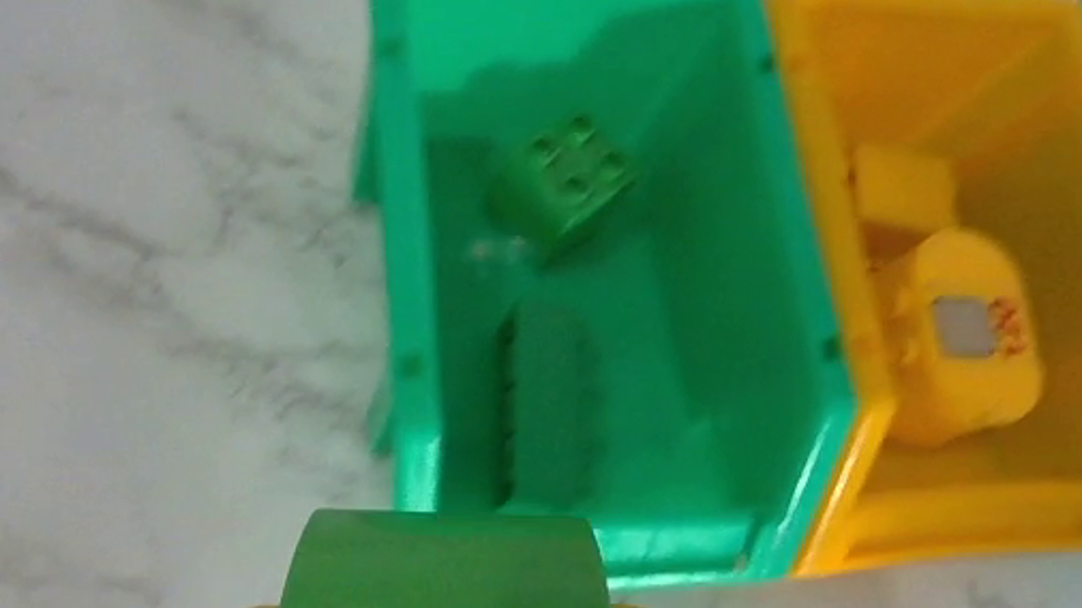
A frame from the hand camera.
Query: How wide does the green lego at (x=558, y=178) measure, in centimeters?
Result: 4.0 cm
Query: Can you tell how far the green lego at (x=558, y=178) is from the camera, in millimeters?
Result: 265 mm
